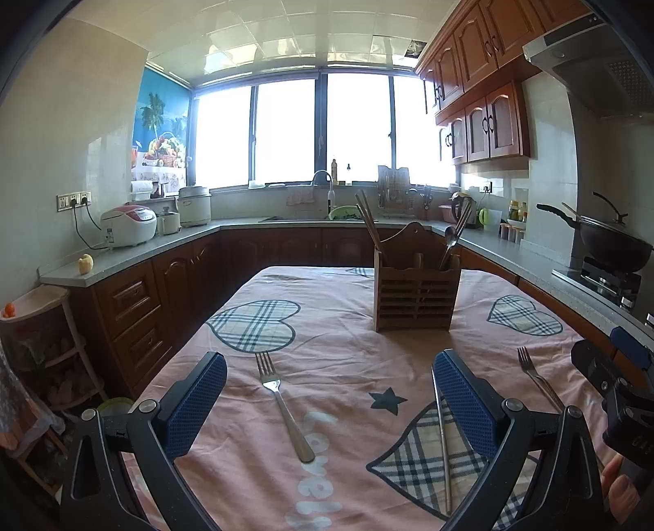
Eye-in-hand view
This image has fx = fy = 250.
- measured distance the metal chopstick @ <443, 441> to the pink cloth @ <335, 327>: 27.8cm.
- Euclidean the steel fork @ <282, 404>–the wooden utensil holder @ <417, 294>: 27.8cm.
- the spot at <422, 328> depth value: 43.4cm.
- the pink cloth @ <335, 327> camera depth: 44.6cm.
